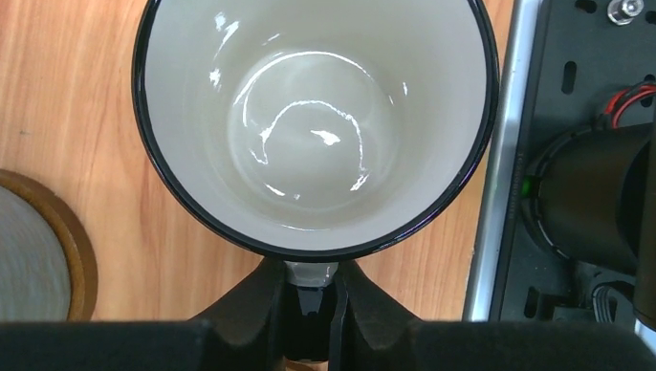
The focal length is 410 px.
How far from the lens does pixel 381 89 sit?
0.430 feet

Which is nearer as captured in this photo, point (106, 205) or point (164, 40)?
point (164, 40)

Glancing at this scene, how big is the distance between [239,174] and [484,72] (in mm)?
74

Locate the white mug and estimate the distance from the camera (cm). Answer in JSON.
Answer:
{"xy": [316, 104], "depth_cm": 13.2}

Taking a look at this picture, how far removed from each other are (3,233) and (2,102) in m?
0.076

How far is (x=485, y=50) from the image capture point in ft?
0.334

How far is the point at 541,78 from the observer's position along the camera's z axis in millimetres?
202

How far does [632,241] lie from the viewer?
0.467 ft

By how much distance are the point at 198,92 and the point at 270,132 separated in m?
0.025

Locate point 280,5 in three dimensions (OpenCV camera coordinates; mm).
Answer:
(-13, -51, 117)

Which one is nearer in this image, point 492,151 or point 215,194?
point 215,194

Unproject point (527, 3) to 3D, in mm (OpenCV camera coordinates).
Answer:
(99, -91, 209)

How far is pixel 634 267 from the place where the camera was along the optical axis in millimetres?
148

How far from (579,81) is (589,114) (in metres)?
0.017

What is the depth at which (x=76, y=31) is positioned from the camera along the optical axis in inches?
7.67

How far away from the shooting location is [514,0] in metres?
0.210

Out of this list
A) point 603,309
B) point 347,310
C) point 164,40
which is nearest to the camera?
point 347,310

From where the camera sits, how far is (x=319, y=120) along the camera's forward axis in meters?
0.132
